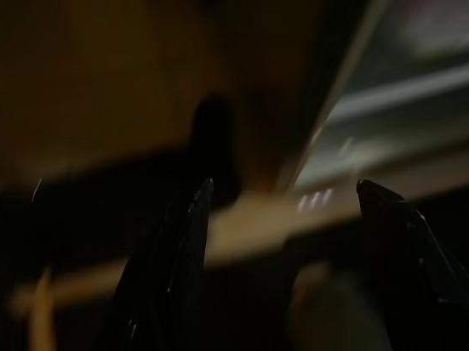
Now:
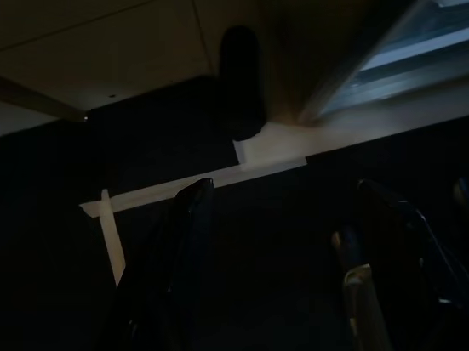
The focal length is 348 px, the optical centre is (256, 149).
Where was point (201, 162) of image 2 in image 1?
hidden
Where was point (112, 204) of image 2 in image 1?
[52, 293]
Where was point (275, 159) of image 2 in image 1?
[248, 237]
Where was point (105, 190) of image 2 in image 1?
[47, 271]
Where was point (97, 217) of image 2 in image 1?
[28, 310]
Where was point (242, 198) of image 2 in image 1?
[208, 284]
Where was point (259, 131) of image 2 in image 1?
[232, 203]
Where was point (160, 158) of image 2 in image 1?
[116, 235]
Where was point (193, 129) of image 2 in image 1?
[157, 203]
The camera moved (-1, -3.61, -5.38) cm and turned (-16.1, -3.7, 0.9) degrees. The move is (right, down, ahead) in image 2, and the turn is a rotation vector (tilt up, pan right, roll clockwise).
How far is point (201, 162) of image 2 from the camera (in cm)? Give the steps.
In image 1: hidden, so can't triangulate
Depth ~ 63.2 cm
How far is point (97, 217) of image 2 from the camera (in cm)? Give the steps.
In image 1: (28, 310)
Lens distortion: small
With the camera's turn undone = (28, 310) rotated by (16.1, 3.7, -0.9) degrees = (77, 202)
Parallax in x = 77 - 97 = -20 px
Pixels from centre = 77 - 256 = -179 px
Depth = (focal length * move right - pixels from centre * move ahead) / parallax = (348 * (-1) - (-179) * (-5.38)) / (-20) = (-348 - 963.02) / (-20) = -1311.02 / (-20) = 65.6 cm
